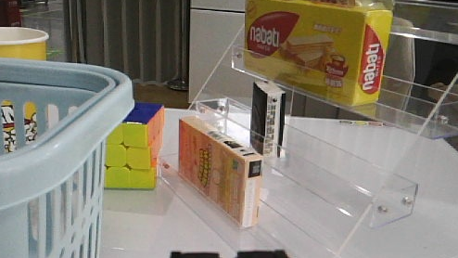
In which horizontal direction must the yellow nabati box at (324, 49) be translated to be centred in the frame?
Left
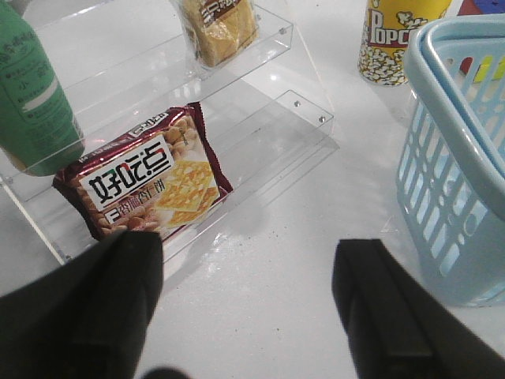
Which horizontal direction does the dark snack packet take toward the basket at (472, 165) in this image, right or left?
Right
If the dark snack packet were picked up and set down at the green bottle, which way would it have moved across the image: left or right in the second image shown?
Left
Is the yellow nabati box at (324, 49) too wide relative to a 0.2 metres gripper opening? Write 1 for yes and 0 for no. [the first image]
0
